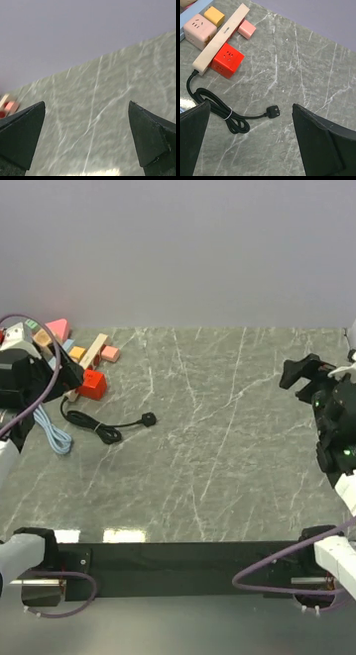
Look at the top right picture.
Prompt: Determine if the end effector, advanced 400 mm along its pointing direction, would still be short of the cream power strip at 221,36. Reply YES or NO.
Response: NO.

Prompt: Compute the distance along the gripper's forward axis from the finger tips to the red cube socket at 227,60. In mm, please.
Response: 192

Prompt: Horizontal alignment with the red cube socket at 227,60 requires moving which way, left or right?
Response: left

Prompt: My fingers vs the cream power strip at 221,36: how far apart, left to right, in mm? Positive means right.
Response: -85

